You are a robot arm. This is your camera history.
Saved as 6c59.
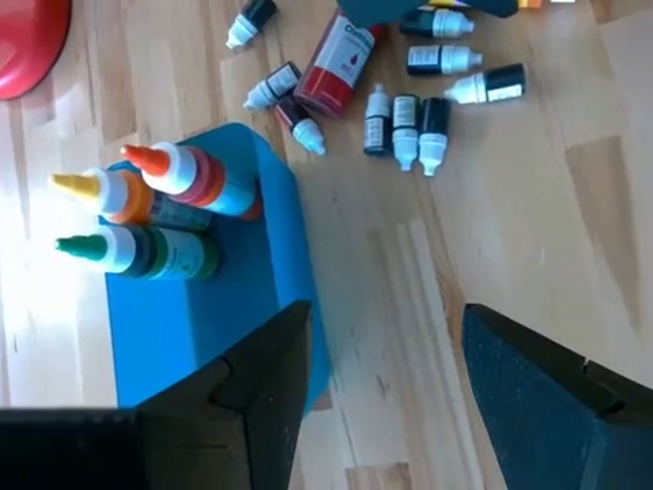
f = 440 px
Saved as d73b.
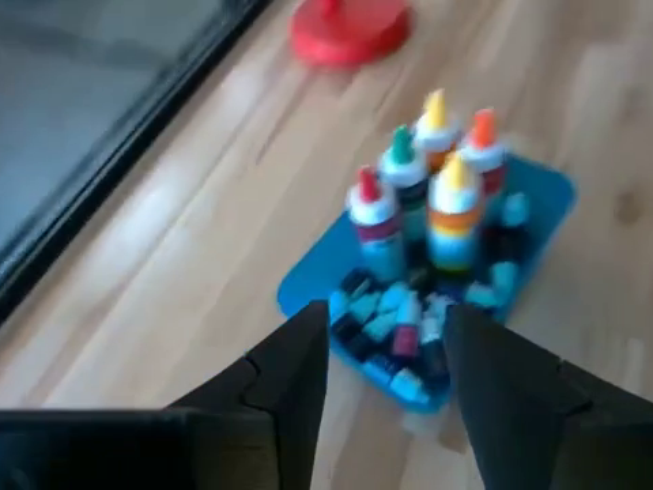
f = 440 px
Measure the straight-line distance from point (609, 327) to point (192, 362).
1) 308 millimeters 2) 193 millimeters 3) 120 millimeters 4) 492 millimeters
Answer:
1
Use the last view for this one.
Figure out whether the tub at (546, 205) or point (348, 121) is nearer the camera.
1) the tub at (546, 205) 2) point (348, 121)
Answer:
1
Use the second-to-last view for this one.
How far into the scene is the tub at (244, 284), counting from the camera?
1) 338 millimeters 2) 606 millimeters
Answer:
1
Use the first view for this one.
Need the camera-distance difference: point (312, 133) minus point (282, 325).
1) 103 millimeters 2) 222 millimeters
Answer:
2
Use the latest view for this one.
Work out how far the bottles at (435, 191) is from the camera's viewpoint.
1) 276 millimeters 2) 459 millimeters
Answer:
1
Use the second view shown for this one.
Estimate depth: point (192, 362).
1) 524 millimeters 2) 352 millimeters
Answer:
2
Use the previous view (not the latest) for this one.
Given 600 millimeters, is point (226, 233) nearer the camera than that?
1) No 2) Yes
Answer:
2
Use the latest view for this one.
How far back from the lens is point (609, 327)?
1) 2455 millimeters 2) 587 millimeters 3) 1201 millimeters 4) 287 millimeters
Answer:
4
